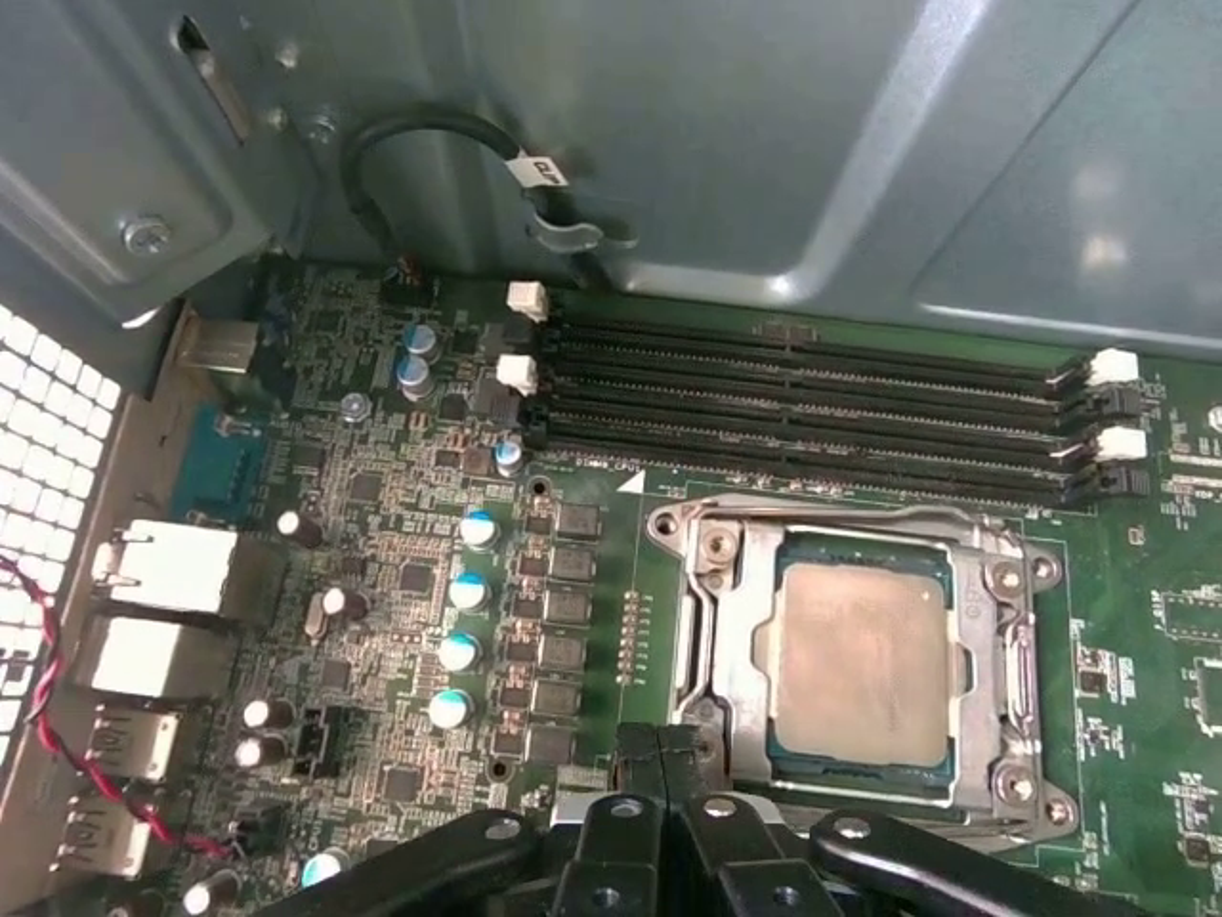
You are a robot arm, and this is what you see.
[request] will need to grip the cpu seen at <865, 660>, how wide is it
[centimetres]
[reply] About 4.4 centimetres across.
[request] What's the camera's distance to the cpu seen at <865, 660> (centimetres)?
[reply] Around 17.1 centimetres.
